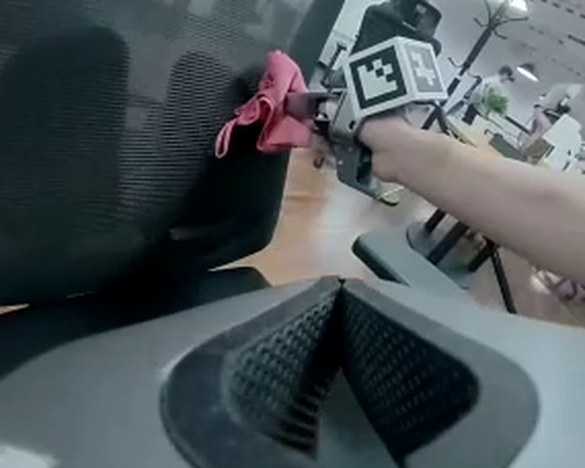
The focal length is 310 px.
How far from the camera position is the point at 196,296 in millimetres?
477

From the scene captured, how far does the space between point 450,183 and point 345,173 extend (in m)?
0.119

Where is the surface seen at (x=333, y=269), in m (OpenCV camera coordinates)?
(0.179, 0.163, 1.411)

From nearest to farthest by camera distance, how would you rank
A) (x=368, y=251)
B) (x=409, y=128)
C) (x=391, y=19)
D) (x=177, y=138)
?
(x=409, y=128) < (x=177, y=138) < (x=368, y=251) < (x=391, y=19)

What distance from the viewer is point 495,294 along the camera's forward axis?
1.817 metres

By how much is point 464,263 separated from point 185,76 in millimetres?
2051

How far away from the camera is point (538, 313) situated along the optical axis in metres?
1.898

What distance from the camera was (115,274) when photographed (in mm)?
389

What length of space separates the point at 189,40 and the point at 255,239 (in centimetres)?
30.9

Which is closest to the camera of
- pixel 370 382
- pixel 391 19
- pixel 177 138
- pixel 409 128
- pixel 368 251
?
pixel 370 382

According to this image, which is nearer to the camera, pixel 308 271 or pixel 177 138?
pixel 177 138

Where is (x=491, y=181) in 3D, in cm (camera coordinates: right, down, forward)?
(16.9, -3.6, 23.1)

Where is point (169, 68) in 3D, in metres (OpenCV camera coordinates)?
(-0.134, -0.162, 0.282)

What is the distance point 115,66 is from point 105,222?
0.549 ft

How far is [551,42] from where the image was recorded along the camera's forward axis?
10.119 ft

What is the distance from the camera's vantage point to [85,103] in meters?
0.251

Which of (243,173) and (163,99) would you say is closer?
(163,99)

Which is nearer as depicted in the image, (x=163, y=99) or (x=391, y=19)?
(x=163, y=99)

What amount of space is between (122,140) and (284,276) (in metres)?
1.028

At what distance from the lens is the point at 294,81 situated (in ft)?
1.191

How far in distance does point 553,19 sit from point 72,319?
5.652m

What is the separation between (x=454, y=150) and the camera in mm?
246

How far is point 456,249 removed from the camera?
195.8cm
